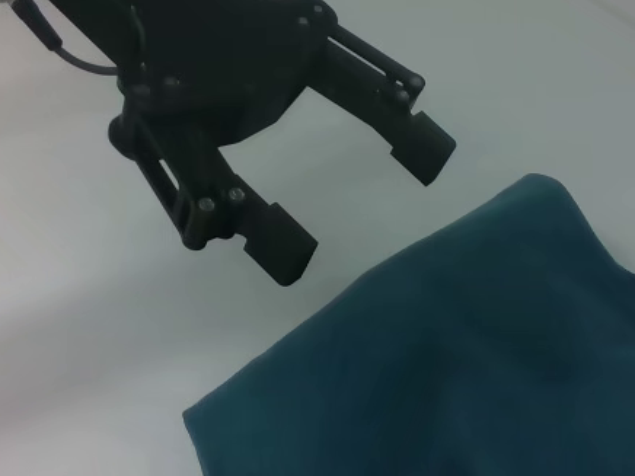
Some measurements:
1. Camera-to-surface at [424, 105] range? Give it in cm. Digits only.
53.0
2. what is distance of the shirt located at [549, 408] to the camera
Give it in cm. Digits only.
35.8
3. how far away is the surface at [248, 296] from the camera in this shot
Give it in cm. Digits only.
42.9
